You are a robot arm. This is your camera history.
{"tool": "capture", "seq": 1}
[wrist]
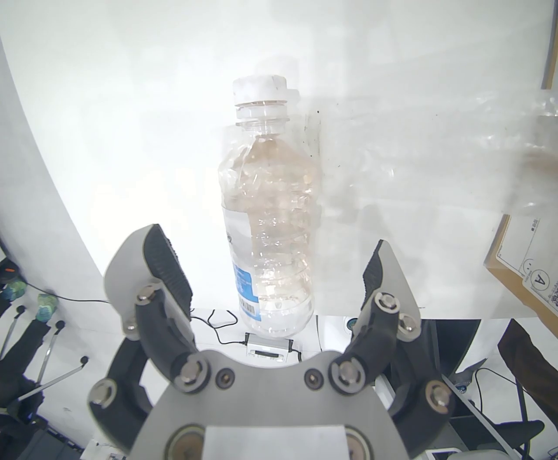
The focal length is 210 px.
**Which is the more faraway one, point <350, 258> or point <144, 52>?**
Point <350, 258>.

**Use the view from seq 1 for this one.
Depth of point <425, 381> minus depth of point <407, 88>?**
-6.5cm.

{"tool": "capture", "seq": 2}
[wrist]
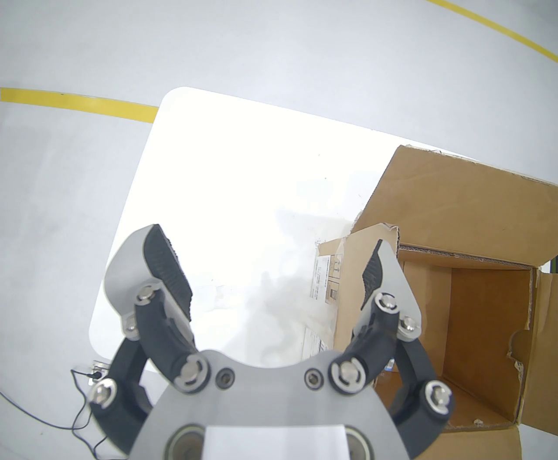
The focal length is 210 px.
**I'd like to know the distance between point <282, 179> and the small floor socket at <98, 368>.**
118.5cm.

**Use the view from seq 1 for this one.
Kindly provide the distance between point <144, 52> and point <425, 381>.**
23.2cm.

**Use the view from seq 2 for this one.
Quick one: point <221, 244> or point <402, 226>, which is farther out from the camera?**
Point <221, 244>.

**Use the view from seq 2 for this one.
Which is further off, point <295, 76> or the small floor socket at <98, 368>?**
Point <295, 76>.

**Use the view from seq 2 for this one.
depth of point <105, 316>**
38.7cm.

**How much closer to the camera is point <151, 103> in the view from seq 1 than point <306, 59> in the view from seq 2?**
102.1cm.

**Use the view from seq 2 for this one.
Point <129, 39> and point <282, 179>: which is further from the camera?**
Point <129, 39>.

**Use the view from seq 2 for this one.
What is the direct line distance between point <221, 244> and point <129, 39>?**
156.8cm.

